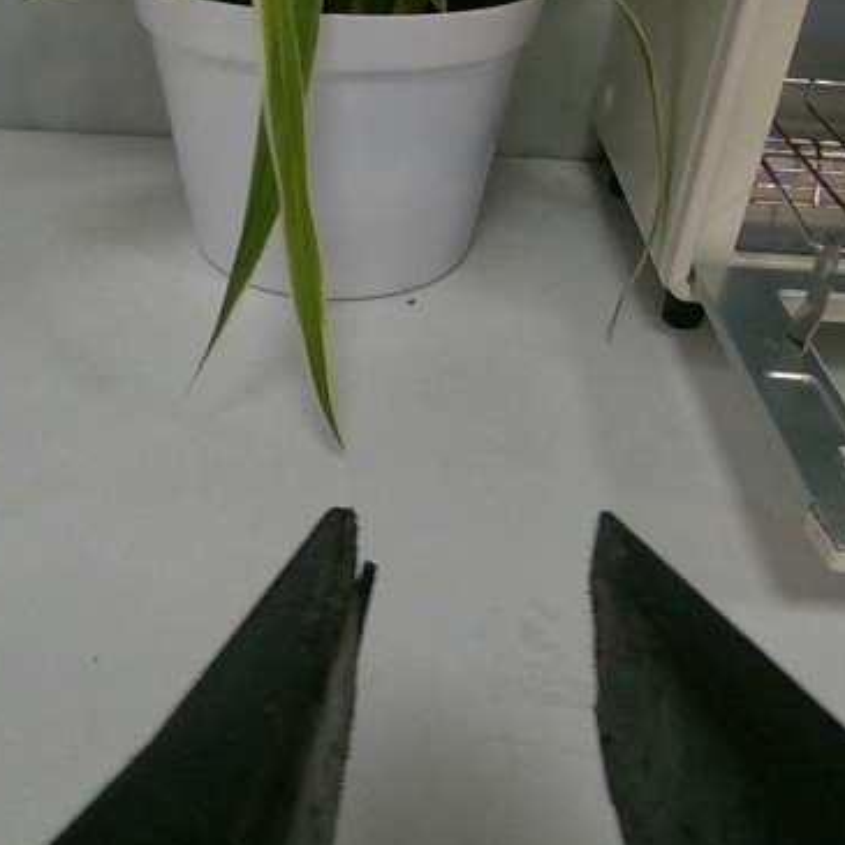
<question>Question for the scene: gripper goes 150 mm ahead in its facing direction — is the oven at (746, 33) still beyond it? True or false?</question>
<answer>True.</answer>
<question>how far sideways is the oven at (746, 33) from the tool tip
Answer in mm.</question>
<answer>Right 119 mm.</answer>
